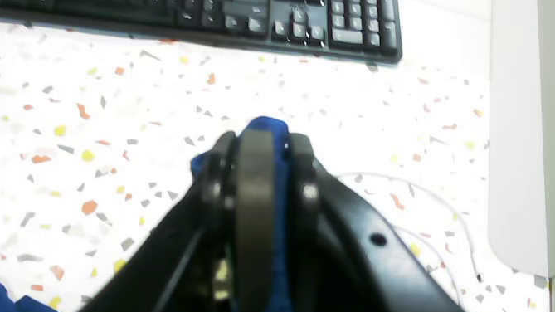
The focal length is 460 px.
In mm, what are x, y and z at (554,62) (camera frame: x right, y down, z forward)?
(310, -103, 526)

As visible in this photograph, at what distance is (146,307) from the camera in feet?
0.216

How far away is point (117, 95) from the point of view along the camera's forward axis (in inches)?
17.59

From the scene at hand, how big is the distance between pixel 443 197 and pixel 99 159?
12.88 inches

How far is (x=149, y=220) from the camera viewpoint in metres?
0.387

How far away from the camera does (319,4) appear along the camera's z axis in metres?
0.526

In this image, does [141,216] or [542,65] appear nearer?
[141,216]

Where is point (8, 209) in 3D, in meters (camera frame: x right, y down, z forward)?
(-0.224, 0.045, 0.373)

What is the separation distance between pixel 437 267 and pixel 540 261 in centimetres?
10.6

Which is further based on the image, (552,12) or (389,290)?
(552,12)

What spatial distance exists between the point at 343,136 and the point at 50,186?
0.277m

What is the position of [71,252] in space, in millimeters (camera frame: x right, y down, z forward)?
(-168, 79, 363)

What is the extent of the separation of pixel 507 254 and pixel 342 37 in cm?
27.7

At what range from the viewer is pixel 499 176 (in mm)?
469

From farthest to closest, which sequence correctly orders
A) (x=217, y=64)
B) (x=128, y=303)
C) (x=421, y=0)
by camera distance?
(x=421, y=0)
(x=217, y=64)
(x=128, y=303)

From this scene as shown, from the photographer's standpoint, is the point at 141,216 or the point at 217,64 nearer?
the point at 141,216

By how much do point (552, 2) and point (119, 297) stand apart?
2.131 ft

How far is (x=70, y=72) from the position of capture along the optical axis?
0.450 m

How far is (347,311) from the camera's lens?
80 millimetres

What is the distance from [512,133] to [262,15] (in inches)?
11.72

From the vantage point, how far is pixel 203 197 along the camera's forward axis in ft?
0.305

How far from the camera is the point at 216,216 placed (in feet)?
0.299

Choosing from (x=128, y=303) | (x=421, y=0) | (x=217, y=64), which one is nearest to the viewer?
(x=128, y=303)
